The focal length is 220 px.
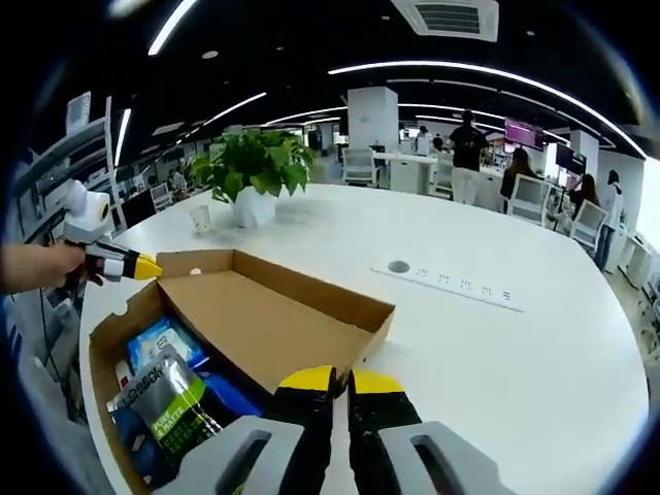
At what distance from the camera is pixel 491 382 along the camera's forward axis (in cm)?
18.2

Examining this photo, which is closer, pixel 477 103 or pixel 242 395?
pixel 242 395

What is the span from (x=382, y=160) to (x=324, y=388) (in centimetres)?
350.5

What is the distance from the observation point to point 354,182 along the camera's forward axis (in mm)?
3103

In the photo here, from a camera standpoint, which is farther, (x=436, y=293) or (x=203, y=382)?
(x=436, y=293)

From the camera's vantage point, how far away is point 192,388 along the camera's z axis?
0.131 metres

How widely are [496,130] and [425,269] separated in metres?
6.786

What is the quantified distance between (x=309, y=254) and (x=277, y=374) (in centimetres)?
32.9

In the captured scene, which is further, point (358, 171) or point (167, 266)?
point (358, 171)

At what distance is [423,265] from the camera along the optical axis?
0.397 m

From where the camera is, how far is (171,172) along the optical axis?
446.4cm

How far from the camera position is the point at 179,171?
4650mm

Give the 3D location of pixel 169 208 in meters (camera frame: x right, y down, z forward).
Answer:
(-1.148, -0.382, 1.112)

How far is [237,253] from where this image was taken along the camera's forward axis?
1.158 feet

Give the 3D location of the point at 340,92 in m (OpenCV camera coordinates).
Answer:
(0.041, -4.503, 4.365)

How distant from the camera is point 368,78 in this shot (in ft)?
11.892

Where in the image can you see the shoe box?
(104, 356)

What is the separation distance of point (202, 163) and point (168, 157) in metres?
6.508
